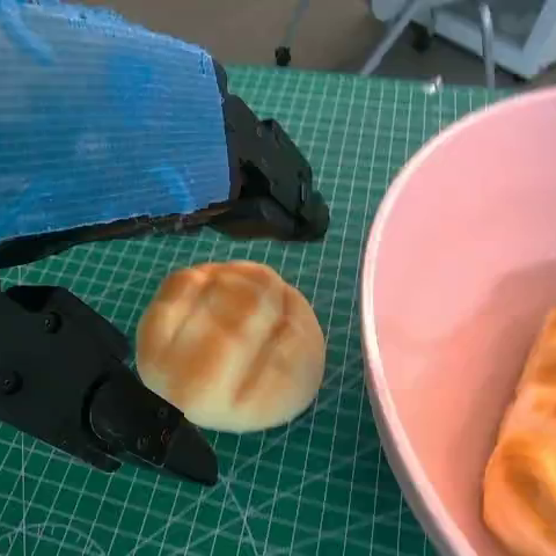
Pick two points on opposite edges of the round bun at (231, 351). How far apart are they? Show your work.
Real size ≈ 6.8 cm
Edges: (231, 261), (231, 431)
Apparent size = 431 - 261 = 170 px
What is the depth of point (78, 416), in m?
0.08
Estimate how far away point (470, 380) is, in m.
0.19
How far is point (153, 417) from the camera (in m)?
0.10
